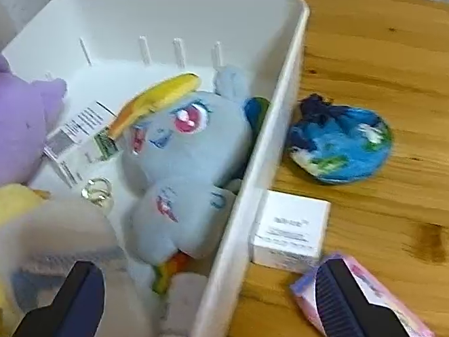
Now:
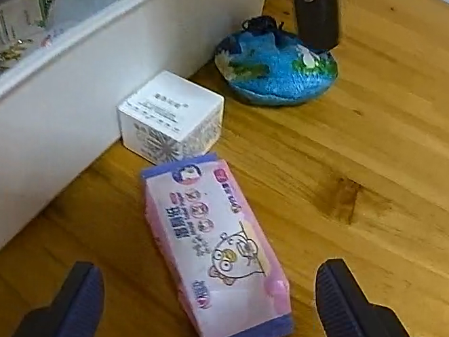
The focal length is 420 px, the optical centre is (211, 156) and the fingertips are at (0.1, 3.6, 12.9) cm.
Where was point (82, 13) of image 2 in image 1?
[185, 167]
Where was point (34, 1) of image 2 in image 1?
[92, 141]
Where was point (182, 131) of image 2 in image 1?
[314, 247]
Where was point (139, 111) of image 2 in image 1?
[271, 240]
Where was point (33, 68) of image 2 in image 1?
[224, 260]
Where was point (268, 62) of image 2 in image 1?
[346, 152]
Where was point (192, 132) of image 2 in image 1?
[319, 242]
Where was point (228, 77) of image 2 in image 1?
[314, 173]
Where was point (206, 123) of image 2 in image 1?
[323, 228]
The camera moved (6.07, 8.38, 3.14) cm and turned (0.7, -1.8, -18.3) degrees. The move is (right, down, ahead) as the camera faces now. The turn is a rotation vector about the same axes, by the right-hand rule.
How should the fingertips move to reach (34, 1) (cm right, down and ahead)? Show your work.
Same point in image 1: (92, 141)
Lens distortion: too large to triangulate
Estimated depth ≈ 28.4 cm
Right of the camera ≈ -13.5 cm
Down from the camera ≈ -11.8 cm
From the fingertips = (right, down, depth) − fingertips = (-13.5, -11.8, 28.4) − (0.1, 3.6, 12.9) = (-13.6, -15.4, 15.5) cm
Is that point where the fingertips would close? no
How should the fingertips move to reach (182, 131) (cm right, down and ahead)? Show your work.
Same point in image 1: (314, 247)
Lens distortion: small
Corrected for the turn = (314, 247) rotated by (-0.7, 1.8, 18.3) degrees = (293, 283)
Shift in y = 283 − 131 = 152 px
Pixels from centre = 283 − 156 = 127 px
Depth = (focal length × move down − pixels from centre × move ahead) ÷ shift = (420 × 8.38 − 127 × 3.14) ÷ 152 = (3519.6 − 398.78) ÷ 152 = 3120.82 ÷ 152 = 20.5 cm
Right of the camera = (x − centre x) × depth ÷ focal length = (182 − 211) × 20.5 ÷ 420 = -1.4 cm
Down from the camera = (y − centre y) × depth ÷ focal length = (131 − 156) × 20.5 ÷ 420 = -1.2 cm
From the fingertips = (right, down, depth) − fingertips = (-1.4, -1.2, 20.5) − (0.1, 3.6, 12.9) = (-1.5, -4.8, 7.6) cm
Is that point where the fingertips would close? no
